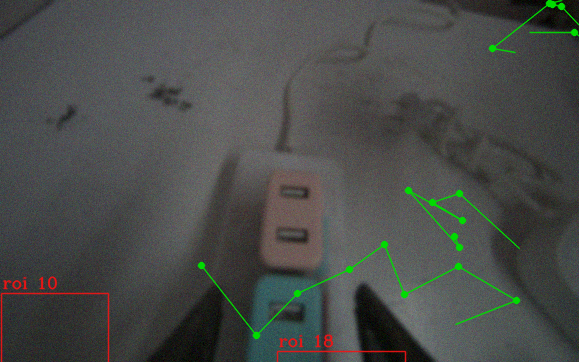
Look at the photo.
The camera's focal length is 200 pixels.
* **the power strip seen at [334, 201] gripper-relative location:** right: 3.2cm / up: 1.2cm / forward: 5.5cm
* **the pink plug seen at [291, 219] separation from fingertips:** 3.5cm
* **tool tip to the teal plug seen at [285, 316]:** 2.2cm
